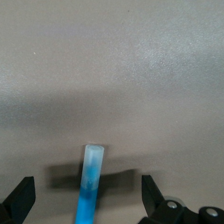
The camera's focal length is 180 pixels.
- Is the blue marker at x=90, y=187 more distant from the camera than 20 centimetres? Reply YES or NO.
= NO
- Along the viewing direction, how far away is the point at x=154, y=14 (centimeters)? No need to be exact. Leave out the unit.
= 14
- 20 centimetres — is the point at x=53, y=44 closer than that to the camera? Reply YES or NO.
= YES
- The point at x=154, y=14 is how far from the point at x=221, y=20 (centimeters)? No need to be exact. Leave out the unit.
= 5
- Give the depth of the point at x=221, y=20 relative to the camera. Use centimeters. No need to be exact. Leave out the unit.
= 15
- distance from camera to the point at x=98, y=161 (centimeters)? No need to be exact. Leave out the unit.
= 15
